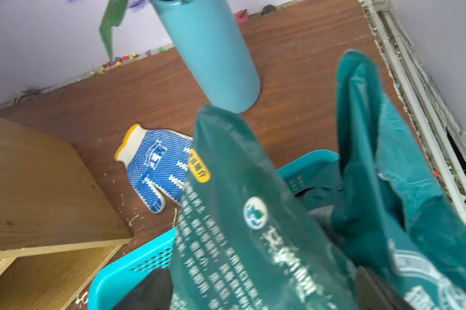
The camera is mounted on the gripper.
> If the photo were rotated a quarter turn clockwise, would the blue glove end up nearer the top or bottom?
top
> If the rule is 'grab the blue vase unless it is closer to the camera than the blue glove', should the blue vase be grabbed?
no
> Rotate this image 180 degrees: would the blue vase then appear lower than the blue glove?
yes
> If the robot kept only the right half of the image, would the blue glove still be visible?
no
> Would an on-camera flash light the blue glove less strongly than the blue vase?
yes
